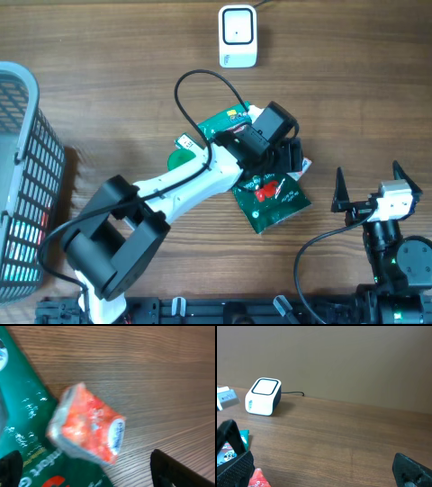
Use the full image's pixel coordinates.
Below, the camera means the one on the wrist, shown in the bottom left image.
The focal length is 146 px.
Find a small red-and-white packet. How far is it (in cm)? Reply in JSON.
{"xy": [88, 432], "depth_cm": 12.5}
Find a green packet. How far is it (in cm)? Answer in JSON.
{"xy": [10, 437], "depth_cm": 11.8}
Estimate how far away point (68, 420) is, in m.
0.116
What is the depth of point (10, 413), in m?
0.116
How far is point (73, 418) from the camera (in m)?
0.118
